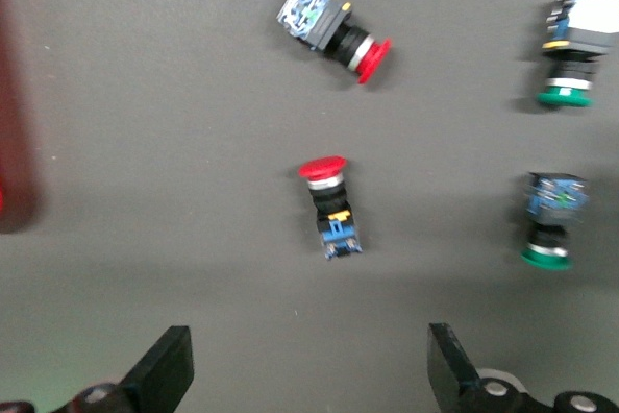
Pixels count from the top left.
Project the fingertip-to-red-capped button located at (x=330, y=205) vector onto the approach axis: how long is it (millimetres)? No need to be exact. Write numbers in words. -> one hundred fifty-six millimetres
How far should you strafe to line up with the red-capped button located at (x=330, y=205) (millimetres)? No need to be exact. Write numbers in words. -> right five millimetres
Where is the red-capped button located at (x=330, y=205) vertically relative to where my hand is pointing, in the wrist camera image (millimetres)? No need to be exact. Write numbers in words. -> up forty-three millimetres
